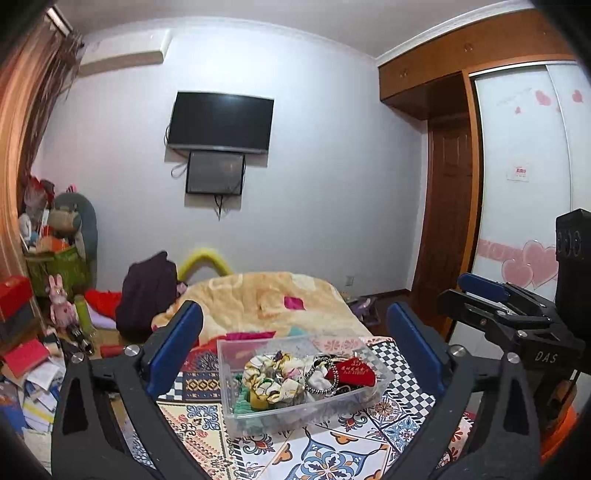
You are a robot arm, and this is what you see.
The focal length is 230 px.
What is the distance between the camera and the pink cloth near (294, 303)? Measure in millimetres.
Depth: 909 mm.
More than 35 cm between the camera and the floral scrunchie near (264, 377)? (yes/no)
no
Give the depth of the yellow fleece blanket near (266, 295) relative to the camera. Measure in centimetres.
It's 90.7 cm away.
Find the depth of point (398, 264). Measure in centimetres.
That's 232.6 cm.
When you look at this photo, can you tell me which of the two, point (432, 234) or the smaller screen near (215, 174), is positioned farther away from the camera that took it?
Point (432, 234) is further.
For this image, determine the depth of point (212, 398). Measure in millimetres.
Estimated at 292 mm.
